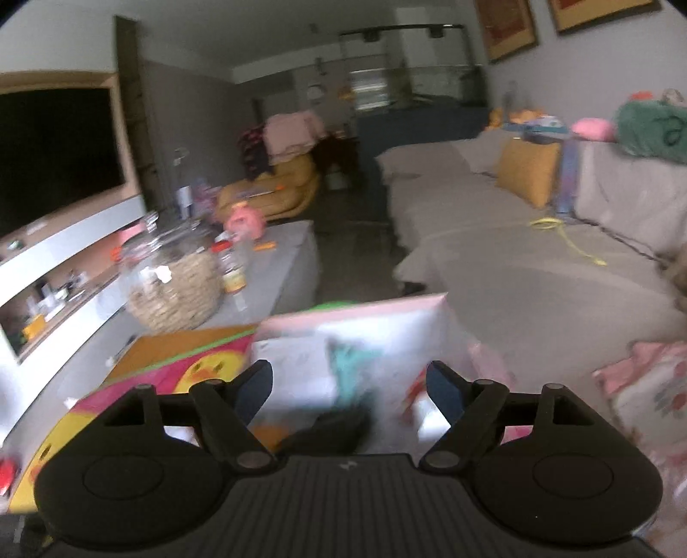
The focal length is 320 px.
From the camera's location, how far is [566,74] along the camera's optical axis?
95.8 centimetres

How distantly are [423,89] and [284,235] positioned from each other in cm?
168.6

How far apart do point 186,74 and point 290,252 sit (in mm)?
3602

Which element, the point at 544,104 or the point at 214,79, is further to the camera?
the point at 214,79

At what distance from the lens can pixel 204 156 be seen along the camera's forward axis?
11.513 ft

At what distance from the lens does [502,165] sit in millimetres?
1246

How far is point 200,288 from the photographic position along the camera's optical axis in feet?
2.34

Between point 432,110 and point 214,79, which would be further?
point 214,79

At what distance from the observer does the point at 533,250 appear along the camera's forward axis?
0.69 m

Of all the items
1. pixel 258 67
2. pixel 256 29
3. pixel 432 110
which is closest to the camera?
pixel 432 110

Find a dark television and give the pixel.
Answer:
(56, 155)

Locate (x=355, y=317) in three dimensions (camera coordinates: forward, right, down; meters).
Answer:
(0.306, 0.006, 0.026)

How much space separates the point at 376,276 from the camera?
171.8 cm

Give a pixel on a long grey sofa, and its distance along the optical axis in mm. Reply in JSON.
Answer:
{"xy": [536, 258], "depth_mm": 651}

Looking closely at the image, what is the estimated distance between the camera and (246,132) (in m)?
2.38

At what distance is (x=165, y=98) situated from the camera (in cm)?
262.8

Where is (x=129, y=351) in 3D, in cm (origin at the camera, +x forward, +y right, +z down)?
(45.9, -38.3, 10.8)

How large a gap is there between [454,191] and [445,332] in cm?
124.0

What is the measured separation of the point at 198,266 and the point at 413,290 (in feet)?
2.21
